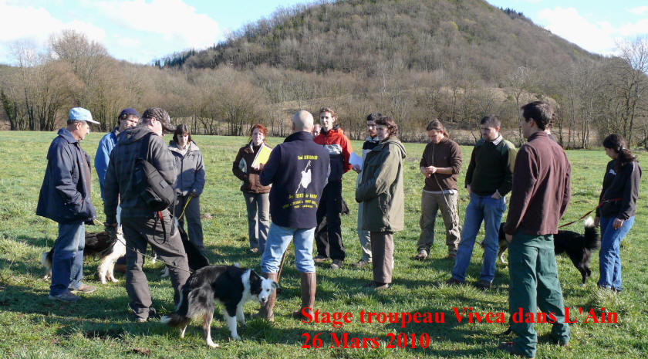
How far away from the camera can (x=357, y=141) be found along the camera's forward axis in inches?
1828

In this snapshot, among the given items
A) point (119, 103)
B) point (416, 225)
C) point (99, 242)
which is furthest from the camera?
point (119, 103)

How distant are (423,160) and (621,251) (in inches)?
185

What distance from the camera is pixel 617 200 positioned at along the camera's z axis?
18.3 ft

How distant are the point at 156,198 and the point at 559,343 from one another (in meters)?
4.47

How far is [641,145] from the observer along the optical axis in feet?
135

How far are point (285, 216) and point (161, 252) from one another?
1458 mm

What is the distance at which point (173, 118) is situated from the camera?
2372 inches

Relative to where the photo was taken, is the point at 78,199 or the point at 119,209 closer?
the point at 78,199

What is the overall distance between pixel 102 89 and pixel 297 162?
186 feet

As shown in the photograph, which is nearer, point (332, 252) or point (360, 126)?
point (332, 252)

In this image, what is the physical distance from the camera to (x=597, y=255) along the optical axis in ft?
25.9

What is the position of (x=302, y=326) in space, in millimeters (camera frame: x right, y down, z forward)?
(-242, 1682, 4633)

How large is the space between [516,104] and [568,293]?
60.2m

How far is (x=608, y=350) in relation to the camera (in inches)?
165

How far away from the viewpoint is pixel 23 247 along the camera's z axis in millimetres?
7047

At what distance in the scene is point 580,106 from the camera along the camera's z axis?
52781 millimetres

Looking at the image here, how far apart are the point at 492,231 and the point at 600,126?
50691 mm

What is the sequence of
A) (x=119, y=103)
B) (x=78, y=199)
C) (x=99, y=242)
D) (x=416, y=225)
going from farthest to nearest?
(x=119, y=103) > (x=416, y=225) > (x=99, y=242) > (x=78, y=199)

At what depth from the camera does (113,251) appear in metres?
6.07

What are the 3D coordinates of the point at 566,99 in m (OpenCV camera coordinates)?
(32.65, -10.80, 54.62)

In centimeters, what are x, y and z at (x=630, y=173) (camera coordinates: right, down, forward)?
(415, -8, 549)

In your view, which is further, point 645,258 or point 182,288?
point 645,258
